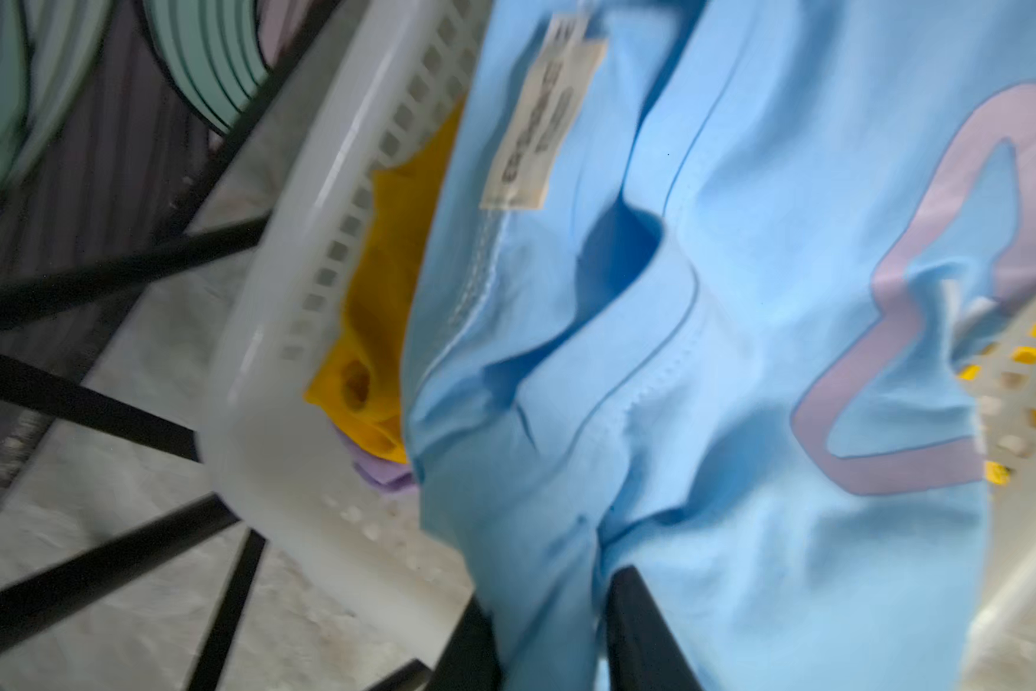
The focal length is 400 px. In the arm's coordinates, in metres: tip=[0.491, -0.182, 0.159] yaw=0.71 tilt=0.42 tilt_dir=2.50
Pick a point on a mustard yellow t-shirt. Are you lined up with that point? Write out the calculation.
Mustard yellow t-shirt: at (352, 390)
Spot straight below the gripper: (585, 428)
Offset right in the image ≈ -0.088 m
Offset up in the image ≈ 0.035 m
Image right, in the arm's axes = (cos(yaw), sin(yaw)) = (cos(0.71), sin(0.71)) = (0.758, 0.652)
Image up, in the arm's axes = (-sin(yaw), cos(yaw)) = (-0.652, 0.758)
Move = offset right × image right + offset up × image up = -0.088 × (0.758, 0.652) + 0.035 × (-0.652, 0.758) = (-0.090, -0.031) m
New position = tip + move = (0.491, -0.182) + (-0.090, -0.031) = (0.401, -0.213) m
Distance to move = √((-0.090)² + (-0.031)²) = 0.095 m
Lined up (within 0.02 m)? 0.095 ≥ 0.02, so no
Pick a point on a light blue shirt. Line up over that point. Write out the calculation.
Light blue shirt: at (852, 193)
Spot straight below the gripper: (585, 428)
Offset right in the image ≈ 0.090 m
Offset up in the image ≈ 0.097 m
Image right, in the arm's axes = (cos(yaw), sin(yaw)) = (cos(0.71), sin(0.71)) = (0.758, 0.652)
Image up, in the arm's axes = (-sin(yaw), cos(yaw)) = (-0.652, 0.758)
Move = offset right × image right + offset up × image up = 0.090 × (0.758, 0.652) + 0.097 × (-0.652, 0.758) = (0.005, 0.132) m
New position = tip + move = (0.491, -0.182) + (0.005, 0.132) = (0.496, -0.050) m
Distance to move = √(0.005² + 0.132²) = 0.132 m
Lined up before moving (within 0.02 m)? 0.132 ≥ 0.02, so no
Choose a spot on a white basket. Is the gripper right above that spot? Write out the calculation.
White basket: at (277, 461)
Spot straight below the gripper: (585, 428)
Offset right in the image ≈ -0.116 m
Offset up in the image ≈ 0.010 m, after correcting for the viewing angle (in raw pixels, the point is below the landing spot)
Image right, in the arm's axes = (cos(yaw), sin(yaw)) = (cos(0.71), sin(0.71)) = (0.758, 0.652)
Image up, in the arm's axes = (-sin(yaw), cos(yaw)) = (-0.652, 0.758)
Move = offset right × image right + offset up × image up = -0.116 × (0.758, 0.652) + 0.010 × (-0.652, 0.758) = (-0.094, -0.068) m
New position = tip + move = (0.491, -0.182) + (-0.094, -0.068) = (0.397, -0.250) m
Distance to move = √((-0.094)² + (-0.068)²) = 0.116 m
Lined up (within 0.02 m)? 0.116 ≥ 0.02, so no
